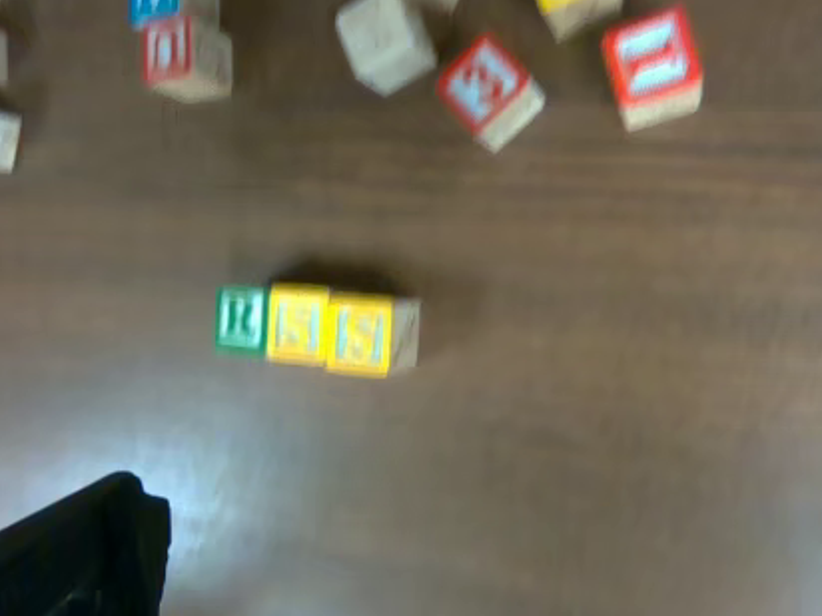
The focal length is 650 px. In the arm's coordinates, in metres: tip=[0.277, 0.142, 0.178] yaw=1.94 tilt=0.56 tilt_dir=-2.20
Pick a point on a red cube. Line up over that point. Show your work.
Red cube: pixel (651, 50)
Spot straight below the gripper: (609, 376)
Gap right in the image ~ 0.020 m
Gap up in the image ~ 0.125 m
Image right, in the arm's axes = (cos(yaw), sin(yaw)) = (cos(1.94), sin(1.94)) = (-0.361, 0.933)
Image up, in the arm's axes = (-sin(yaw), cos(yaw)) = (-0.933, -0.361)
Move = gap right * image right + gap up * image up = 0.020 * (-0.361, 0.933) + 0.125 * (-0.933, -0.361) = (-0.124, -0.026) m
New position = tip + move = (0.277, 0.142) + (-0.124, -0.026) = (0.153, 0.116) m
Distance to move = sqrt((-0.124)**2 + (-0.026)**2) = 0.127 m
Lined up before the move (within 0.02 m)? 0.127 >= 0.02, so no
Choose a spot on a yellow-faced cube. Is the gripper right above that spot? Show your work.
Yellow-faced cube: pixel (300, 302)
Spot straight below the gripper: (609, 376)
Gap right in the image ~ -0.131 m
Gap up in the image ~ 0.031 m
Image right, in the arm's axes = (cos(yaw), sin(yaw)) = (cos(1.94), sin(1.94)) = (-0.361, 0.933)
Image up, in the arm's axes = (-sin(yaw), cos(yaw)) = (-0.933, -0.361)
Move = gap right * image right + gap up * image up = -0.131 * (-0.361, 0.933) + 0.031 * (-0.933, -0.361) = (0.018, -0.133) m
New position = tip + move = (0.277, 0.142) + (0.018, -0.133) = (0.295, 0.009) m
Distance to move = sqrt(0.018**2 + (-0.133)**2) = 0.134 m
Lined up (within 0.02 m)? 0.134 >= 0.02, so no
